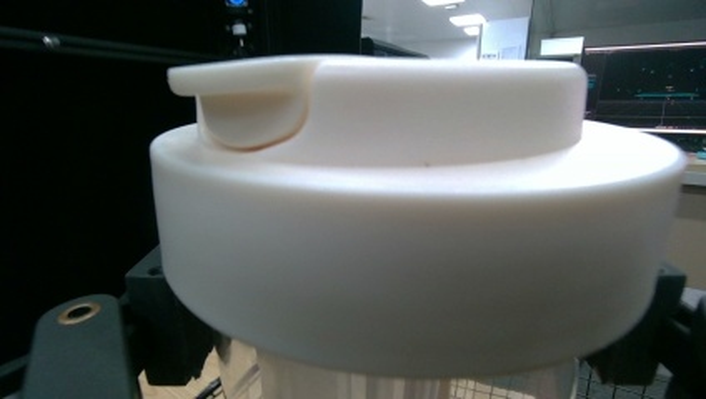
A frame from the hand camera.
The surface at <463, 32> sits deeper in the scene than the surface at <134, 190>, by 2942 mm.
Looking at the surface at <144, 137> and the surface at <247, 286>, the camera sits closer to the surface at <247, 286>.
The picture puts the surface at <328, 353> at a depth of 57 mm.
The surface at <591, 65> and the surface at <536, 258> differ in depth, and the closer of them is the surface at <536, 258>.
